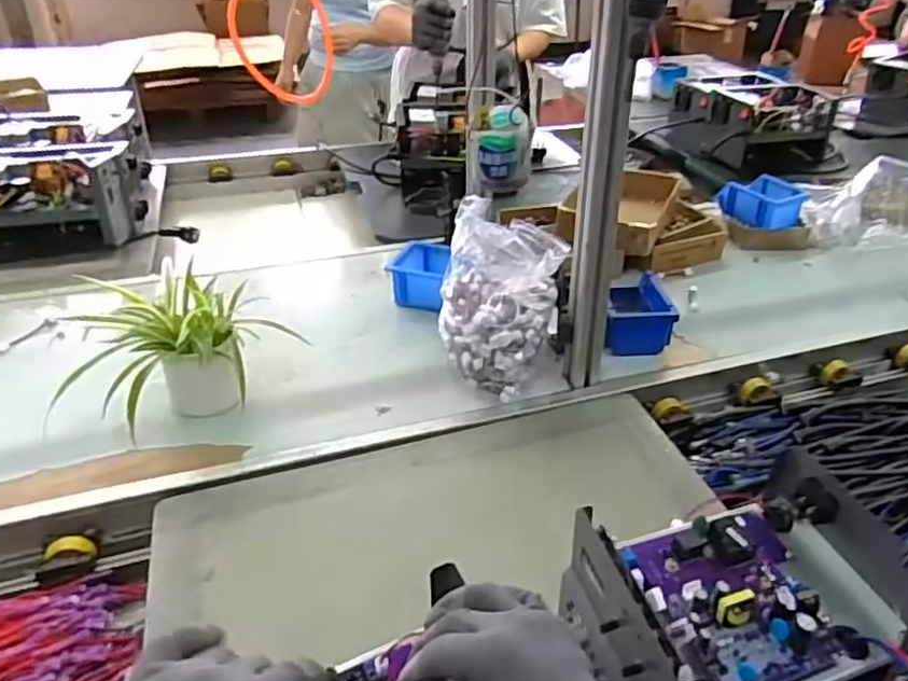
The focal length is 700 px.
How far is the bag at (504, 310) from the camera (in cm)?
94.3
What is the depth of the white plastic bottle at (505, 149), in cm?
73.5
